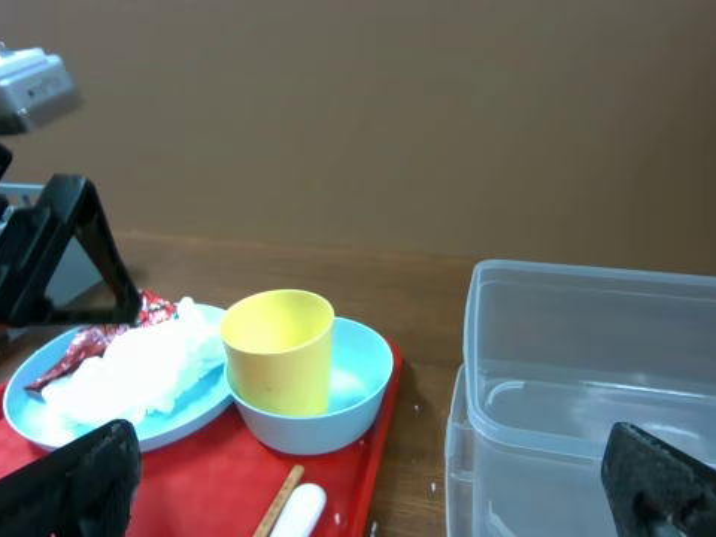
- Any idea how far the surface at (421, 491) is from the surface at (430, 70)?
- About 17.1 inches
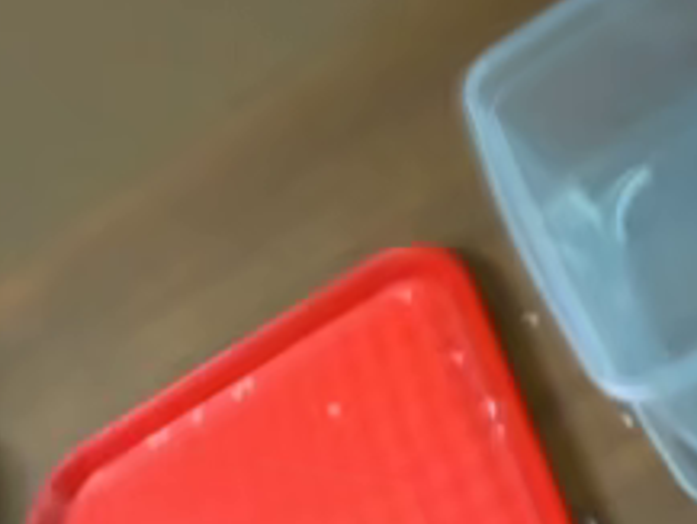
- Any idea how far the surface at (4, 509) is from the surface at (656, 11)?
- About 18.7 inches
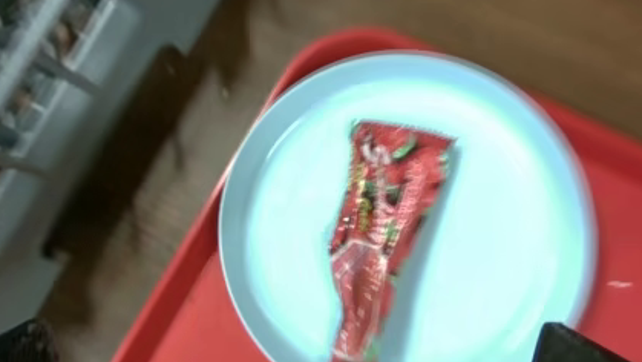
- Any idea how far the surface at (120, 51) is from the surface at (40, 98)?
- About 1.9 inches
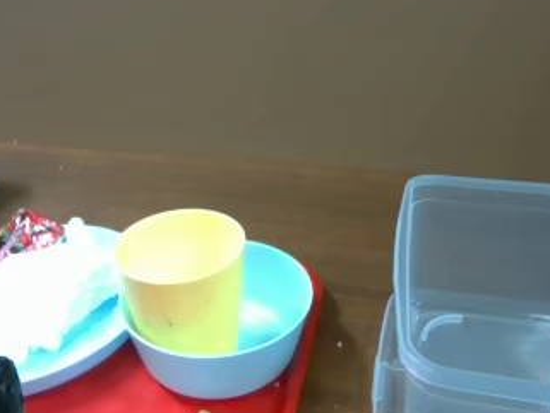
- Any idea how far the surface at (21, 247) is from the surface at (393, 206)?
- About 13.2 inches
